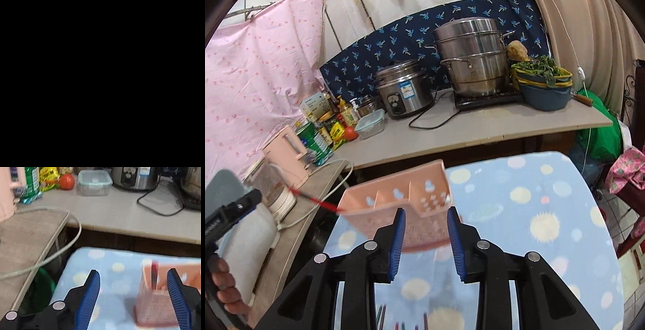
> Can you tell if the pink utensil holder at (157, 307) is more than 0.1 m away from the camera?
yes
> If I'm looking through this camera, how far away is the spot at (79, 298) (metres)? Number only.
0.093
> please estimate depth for the spot at (37, 221)
[metres] Number only.
0.516
> Does the spot at (115, 167) fall at a range of less than 1 m from the camera?
yes
> The spot at (77, 302) and the spot at (61, 295): how much farther off is the second one (metres)? Number only.
0.315
